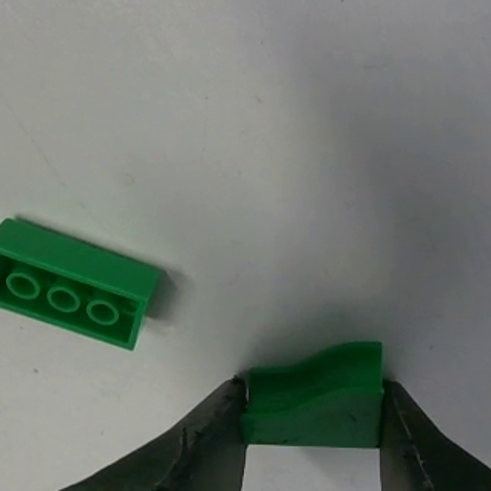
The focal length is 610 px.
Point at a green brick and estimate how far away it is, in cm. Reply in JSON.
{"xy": [71, 284], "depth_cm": 12.0}
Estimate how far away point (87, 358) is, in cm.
14.6
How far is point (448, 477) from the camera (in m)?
0.09
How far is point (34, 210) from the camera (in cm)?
12.0
